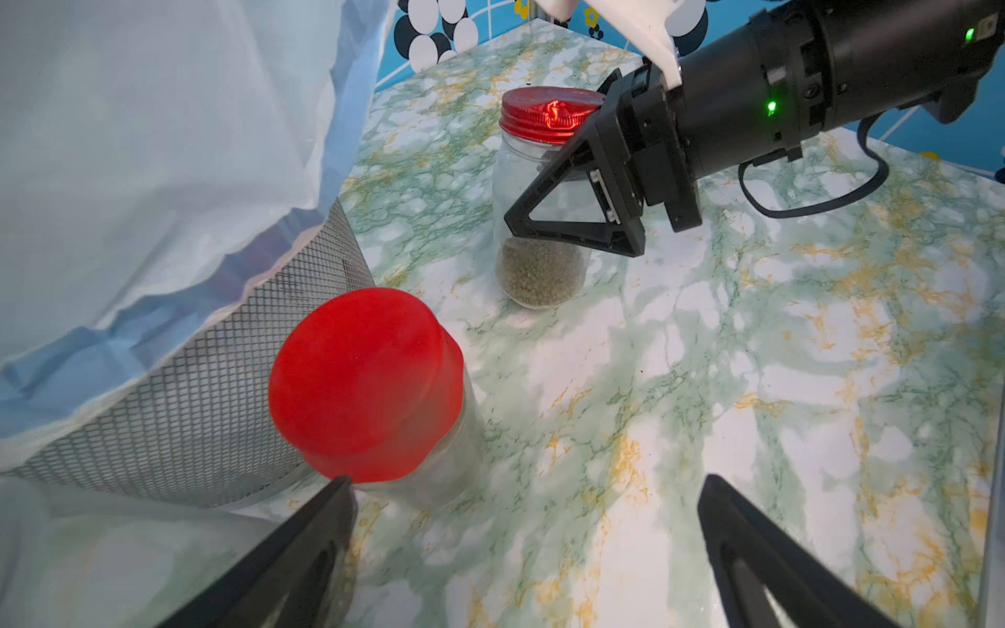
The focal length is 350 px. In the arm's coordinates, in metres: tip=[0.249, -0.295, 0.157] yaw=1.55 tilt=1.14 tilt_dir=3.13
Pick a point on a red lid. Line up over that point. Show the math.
Red lid: pixel (368, 369)
Going straight down, the gripper lands at: (522, 546)
Gap right in the picture ≈ -0.059 m
Gap up in the picture ≈ 0.043 m
Picture right, in the arm's axes = (cos(yaw), sin(yaw)) = (cos(1.55), sin(1.55)) = (0.021, 1.000)
Picture up, in the arm's axes = (-sin(yaw), cos(yaw)) = (-1.000, 0.021)
Move = gap right × picture right + gap up × picture up = -0.059 × (0.021, 1.000) + 0.043 × (-1.000, 0.021) = (-0.044, -0.058) m
New position = tip + move = (0.249, -0.295) + (-0.044, -0.058) = (0.205, -0.353) m
Length of the move = √((-0.044)² + (-0.058)²) = 0.073 m
Lined up before moving (within 0.02 m)? 0.073 ≥ 0.02, so no
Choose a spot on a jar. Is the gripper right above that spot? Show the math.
Jar: pixel (539, 267)
Going straight down, the gripper lands at: (522, 546)
Gap right in the picture ≈ 0.013 m
Gap up in the picture ≈ 0.141 m
Picture right, in the arm's axes = (cos(yaw), sin(yaw)) = (cos(1.55), sin(1.55)) = (0.021, 1.000)
Picture up, in the arm's axes = (-sin(yaw), cos(yaw)) = (-1.000, 0.021)
Move = gap right × picture right + gap up × picture up = 0.013 × (0.021, 1.000) + 0.141 × (-1.000, 0.021) = (-0.141, 0.016) m
New position = tip + move = (0.249, -0.295) + (-0.141, 0.016) = (0.108, -0.279) m
Length of the move = √((-0.141)² + 0.016²) = 0.142 m
Lined up (within 0.02 m)? 0.142 ≥ 0.02, so no
